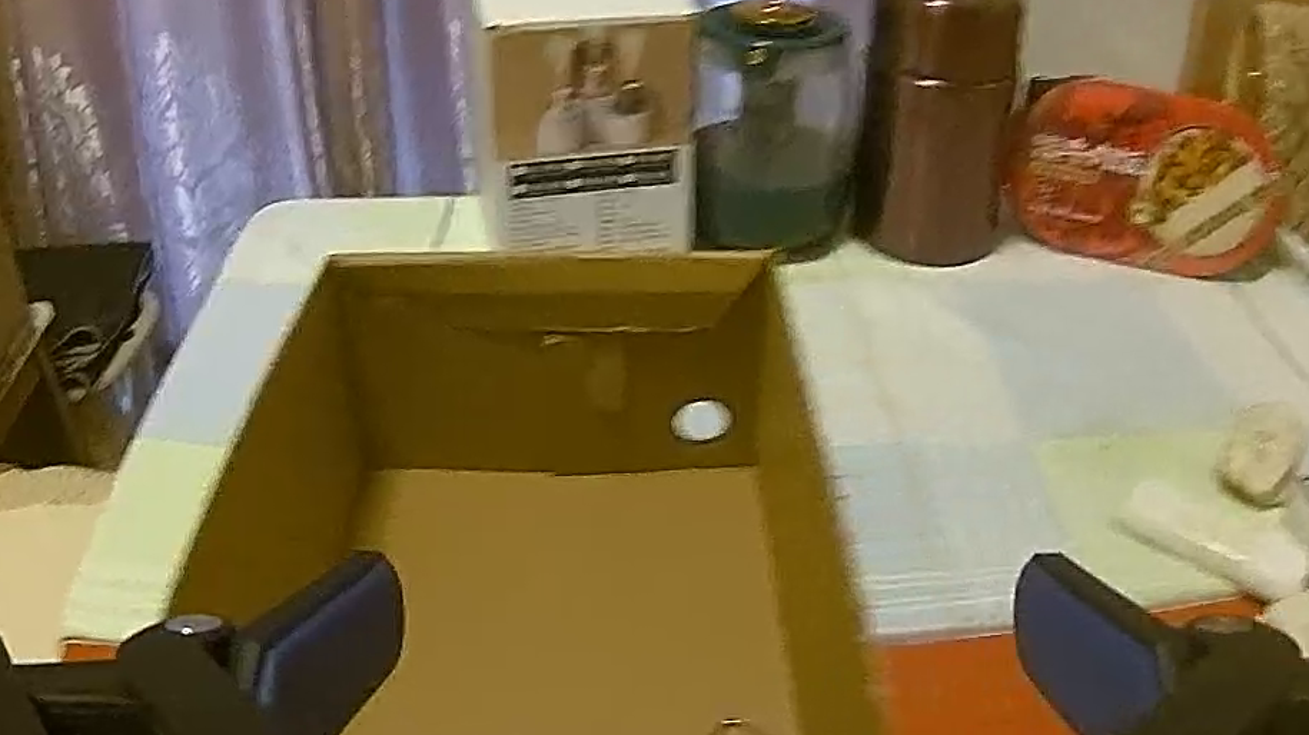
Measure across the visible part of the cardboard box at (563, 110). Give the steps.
True span ~ 13.7 cm
Edges: (471, 110), (691, 110)
Apparent span = 691 - 471 = 220 px
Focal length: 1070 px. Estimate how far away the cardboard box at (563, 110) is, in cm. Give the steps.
Distance from the camera = focal length * true span / apparent span = 1070 * 13.7 / 220 = 66.6 cm
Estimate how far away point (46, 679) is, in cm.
8.1
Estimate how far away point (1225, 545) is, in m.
0.478
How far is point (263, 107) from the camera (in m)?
1.561
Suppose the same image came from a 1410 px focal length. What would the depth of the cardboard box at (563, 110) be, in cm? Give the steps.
Distance from the camera = focal length * true span / apparent span = 1410 * 13.7 / 220 = 87.8 cm
